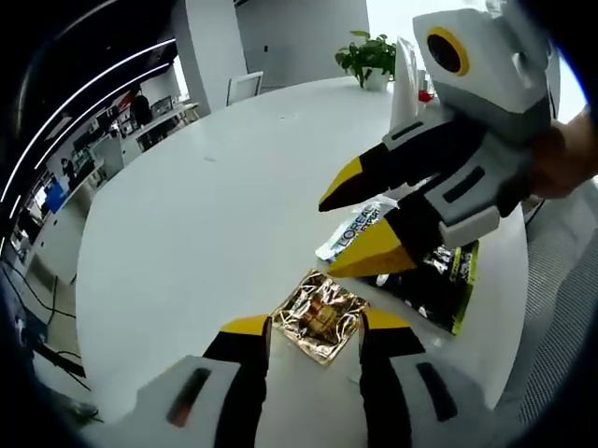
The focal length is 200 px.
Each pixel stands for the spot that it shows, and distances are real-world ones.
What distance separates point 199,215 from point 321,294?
0.208 meters

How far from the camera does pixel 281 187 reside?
27.6cm

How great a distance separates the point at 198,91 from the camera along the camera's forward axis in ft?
6.433

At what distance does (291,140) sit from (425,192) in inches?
13.83

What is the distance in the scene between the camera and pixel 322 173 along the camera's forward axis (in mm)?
287

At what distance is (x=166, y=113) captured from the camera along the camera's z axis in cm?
216.5

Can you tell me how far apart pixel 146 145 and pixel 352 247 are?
354.5 centimetres

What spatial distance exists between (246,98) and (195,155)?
938 mm

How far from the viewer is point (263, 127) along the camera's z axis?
1.564 feet

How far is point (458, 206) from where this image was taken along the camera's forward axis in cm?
6.9

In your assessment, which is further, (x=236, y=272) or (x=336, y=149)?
(x=336, y=149)

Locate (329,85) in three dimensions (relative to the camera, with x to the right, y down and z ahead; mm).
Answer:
(152, -804, 943)

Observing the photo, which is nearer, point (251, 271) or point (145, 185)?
point (251, 271)

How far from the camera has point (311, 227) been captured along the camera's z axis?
0.218 meters

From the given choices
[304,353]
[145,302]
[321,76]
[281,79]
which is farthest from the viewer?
[281,79]

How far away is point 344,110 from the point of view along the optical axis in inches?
20.13

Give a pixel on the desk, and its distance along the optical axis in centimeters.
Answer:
[206, 215], 25.8 centimeters

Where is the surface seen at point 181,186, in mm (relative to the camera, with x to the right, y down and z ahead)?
(-240, -72, 331)
